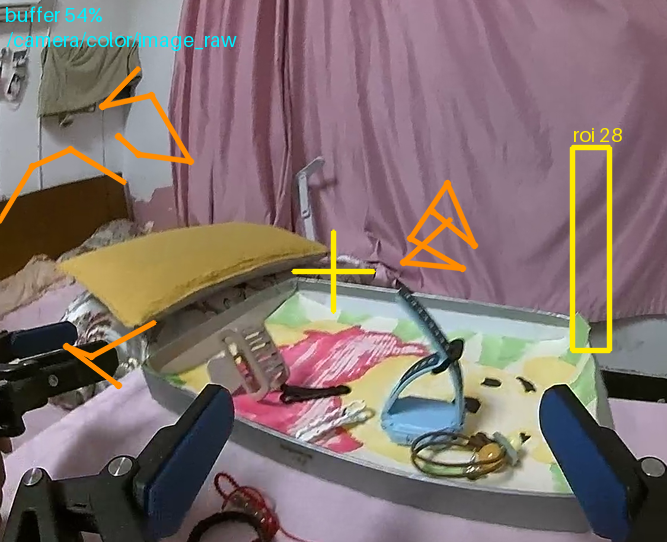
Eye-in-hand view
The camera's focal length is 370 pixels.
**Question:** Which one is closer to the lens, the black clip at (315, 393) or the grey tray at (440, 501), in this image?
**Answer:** The grey tray

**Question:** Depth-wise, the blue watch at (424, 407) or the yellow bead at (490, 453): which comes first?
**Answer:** The yellow bead

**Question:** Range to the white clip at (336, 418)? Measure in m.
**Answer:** 0.249 metres

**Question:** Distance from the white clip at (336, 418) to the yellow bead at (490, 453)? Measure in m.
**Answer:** 0.112 metres

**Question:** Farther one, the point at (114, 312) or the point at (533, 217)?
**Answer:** The point at (533, 217)

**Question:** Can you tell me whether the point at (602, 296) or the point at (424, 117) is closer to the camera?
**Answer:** The point at (602, 296)

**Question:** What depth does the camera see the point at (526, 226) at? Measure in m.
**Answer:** 1.136 metres

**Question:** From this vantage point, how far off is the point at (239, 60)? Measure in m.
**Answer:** 1.519 metres

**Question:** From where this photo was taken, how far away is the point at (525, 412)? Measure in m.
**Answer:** 0.234 metres

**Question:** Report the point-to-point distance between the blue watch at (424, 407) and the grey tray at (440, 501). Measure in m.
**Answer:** 0.078 metres

